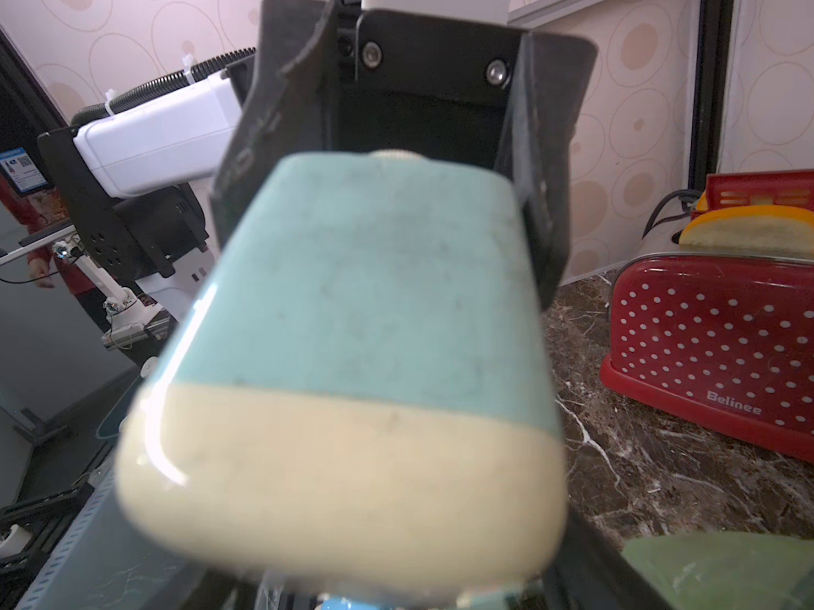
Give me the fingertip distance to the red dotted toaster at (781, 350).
405 mm
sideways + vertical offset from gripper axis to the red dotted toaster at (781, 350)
right by 331 mm and down by 86 mm
